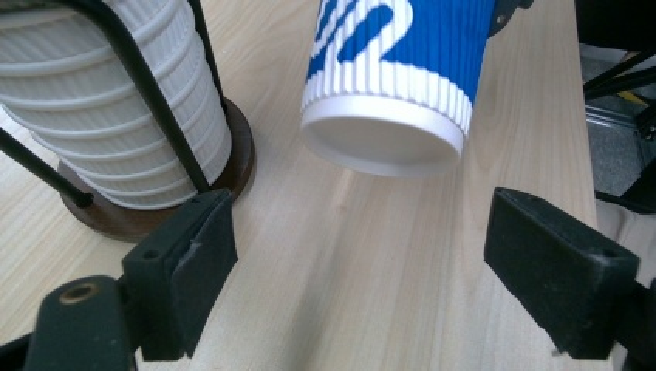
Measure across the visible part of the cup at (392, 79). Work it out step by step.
True size: about 5.2 cm
Edges: (310, 64), (473, 94)
Apparent size = sqrt((473 - 310)^2 + (94 - 64)^2) = 166 px
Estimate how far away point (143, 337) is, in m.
0.066
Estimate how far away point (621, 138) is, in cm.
112.5
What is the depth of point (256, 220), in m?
0.186
